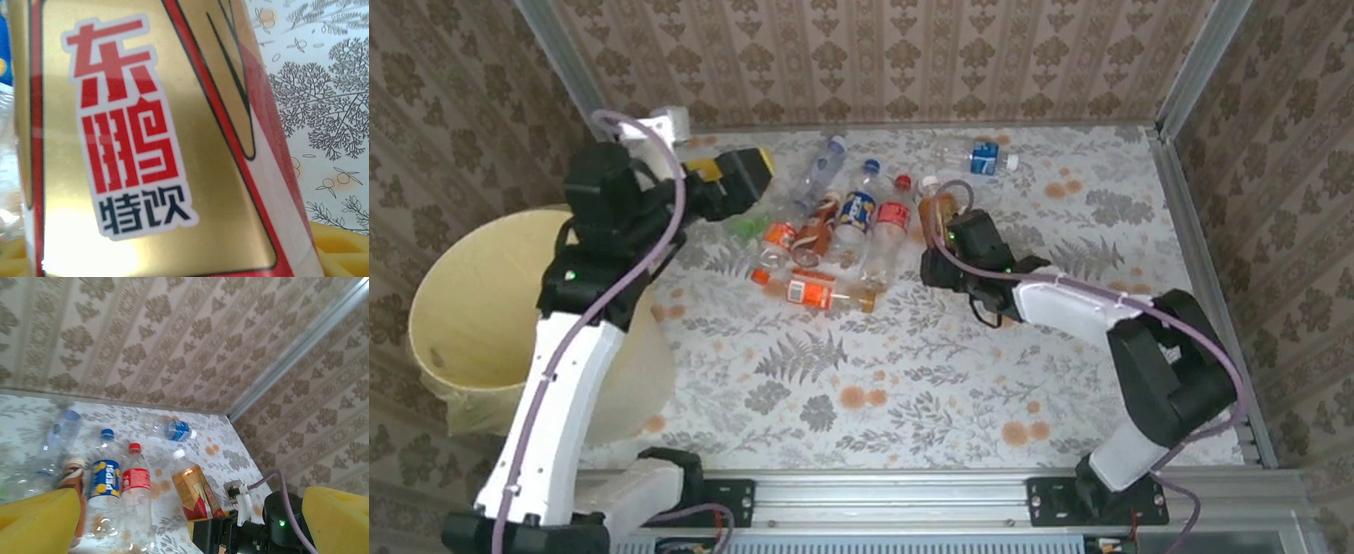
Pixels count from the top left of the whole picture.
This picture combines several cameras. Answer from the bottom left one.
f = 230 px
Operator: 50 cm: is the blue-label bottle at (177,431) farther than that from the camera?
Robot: Yes.
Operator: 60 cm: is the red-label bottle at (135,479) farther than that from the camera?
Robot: No.
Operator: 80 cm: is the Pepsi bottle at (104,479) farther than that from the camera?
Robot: No.
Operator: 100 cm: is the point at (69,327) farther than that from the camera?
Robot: No.
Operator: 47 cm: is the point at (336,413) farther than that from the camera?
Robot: Yes.
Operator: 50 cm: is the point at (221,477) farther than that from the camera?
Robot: Yes.
